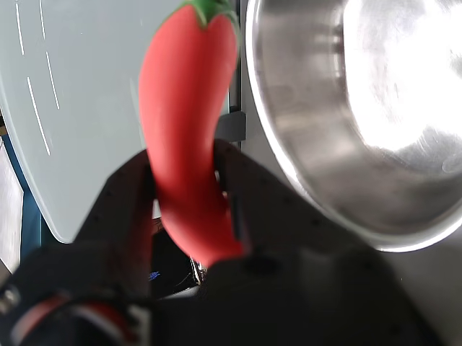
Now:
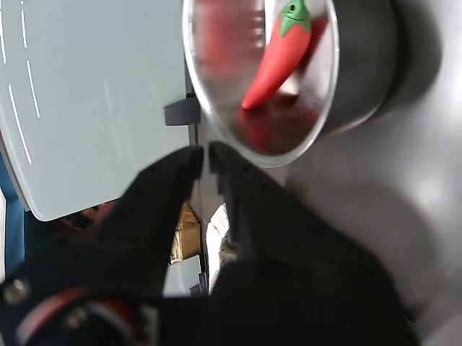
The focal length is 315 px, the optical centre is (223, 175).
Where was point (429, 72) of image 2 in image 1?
out of view
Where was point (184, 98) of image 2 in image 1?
[228, 112]
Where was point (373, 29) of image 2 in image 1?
out of view
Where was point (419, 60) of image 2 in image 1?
out of view
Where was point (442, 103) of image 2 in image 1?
out of view
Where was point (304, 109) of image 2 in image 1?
[386, 153]
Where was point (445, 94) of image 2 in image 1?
out of view
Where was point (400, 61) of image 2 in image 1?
out of view
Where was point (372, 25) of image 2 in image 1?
out of view
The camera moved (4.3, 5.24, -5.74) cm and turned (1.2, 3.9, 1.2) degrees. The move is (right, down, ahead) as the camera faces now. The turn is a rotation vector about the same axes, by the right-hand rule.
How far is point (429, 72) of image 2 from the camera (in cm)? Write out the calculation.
Same point in image 1: out of view, so can't triangulate
Estimated depth: about 18.5 cm
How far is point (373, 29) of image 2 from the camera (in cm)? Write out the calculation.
Same point in image 1: out of view, so can't triangulate
Estimated depth: about 16.5 cm
